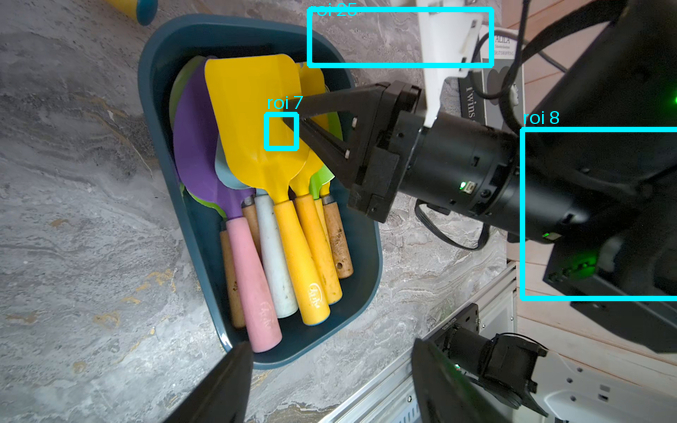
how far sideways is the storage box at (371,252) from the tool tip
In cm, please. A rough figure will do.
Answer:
Right: 4 cm.
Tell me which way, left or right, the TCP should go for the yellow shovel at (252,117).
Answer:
Left.
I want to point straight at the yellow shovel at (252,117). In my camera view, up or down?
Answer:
Up.
